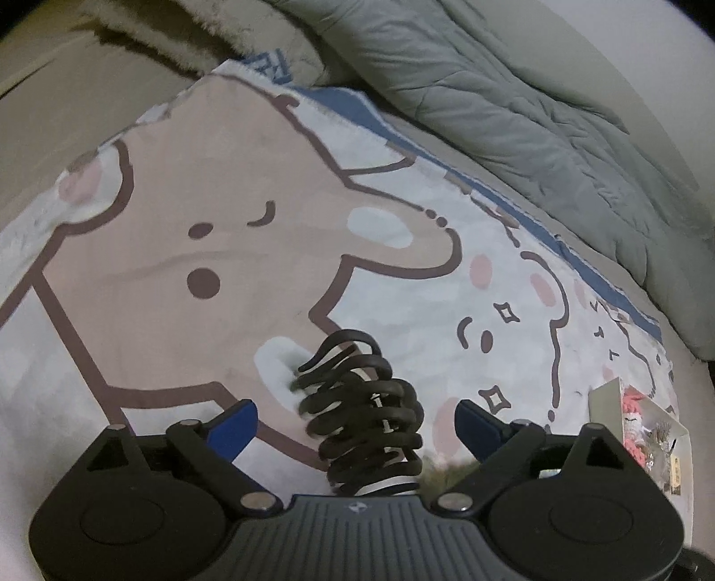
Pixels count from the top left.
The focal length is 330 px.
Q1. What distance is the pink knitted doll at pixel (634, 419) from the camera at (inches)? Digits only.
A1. 10.9

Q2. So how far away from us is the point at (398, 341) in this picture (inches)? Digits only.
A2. 10.0

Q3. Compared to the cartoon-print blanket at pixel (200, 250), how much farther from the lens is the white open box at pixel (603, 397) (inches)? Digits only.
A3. 3.4

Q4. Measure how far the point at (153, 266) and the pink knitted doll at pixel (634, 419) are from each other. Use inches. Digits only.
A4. 19.6

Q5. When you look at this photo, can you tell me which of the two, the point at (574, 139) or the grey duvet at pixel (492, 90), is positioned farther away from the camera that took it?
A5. point at (574, 139)

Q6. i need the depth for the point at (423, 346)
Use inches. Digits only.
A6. 10.2

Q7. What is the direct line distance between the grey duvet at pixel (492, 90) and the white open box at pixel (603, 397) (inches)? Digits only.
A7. 20.6

